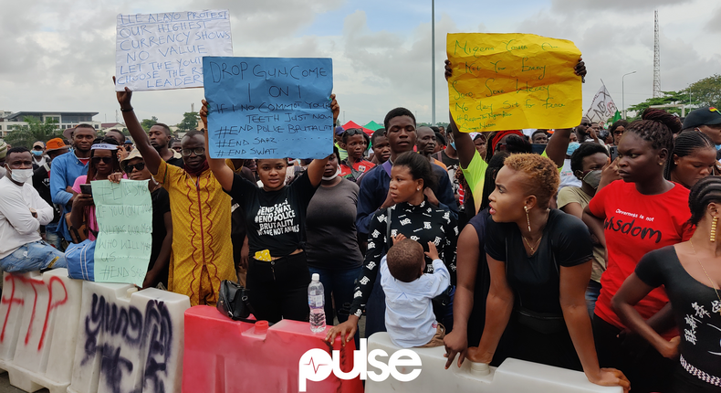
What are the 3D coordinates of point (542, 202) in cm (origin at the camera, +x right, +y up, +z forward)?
(88, -3, 217)

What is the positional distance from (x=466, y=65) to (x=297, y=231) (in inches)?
68.5

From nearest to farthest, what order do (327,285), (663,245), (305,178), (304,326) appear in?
(663,245), (304,326), (305,178), (327,285)

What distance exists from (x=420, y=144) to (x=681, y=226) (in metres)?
4.38

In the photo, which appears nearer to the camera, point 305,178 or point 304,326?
point 304,326

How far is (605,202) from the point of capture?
293cm

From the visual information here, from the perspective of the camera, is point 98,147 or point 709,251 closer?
point 709,251

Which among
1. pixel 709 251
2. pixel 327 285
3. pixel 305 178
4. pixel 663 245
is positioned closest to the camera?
pixel 709 251

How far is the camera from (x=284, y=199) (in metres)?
3.44

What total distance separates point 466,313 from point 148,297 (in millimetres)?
2487

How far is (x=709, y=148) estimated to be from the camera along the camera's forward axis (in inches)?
113

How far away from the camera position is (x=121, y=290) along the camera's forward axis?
12.2 feet

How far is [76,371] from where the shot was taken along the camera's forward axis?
3793 mm

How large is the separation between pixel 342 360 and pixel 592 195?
2.55 metres

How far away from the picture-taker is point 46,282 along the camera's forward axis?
165 inches

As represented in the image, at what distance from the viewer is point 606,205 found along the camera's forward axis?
291 centimetres

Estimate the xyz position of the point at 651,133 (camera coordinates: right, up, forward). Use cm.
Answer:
(171, 37, 262)

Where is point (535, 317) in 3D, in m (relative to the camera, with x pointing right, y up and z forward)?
(0.92, -0.63, 2.34)

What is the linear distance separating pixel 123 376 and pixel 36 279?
5.04ft

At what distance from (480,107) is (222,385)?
105 inches

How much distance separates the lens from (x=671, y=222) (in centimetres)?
251

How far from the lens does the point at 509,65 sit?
308 centimetres

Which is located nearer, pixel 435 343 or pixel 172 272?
pixel 435 343
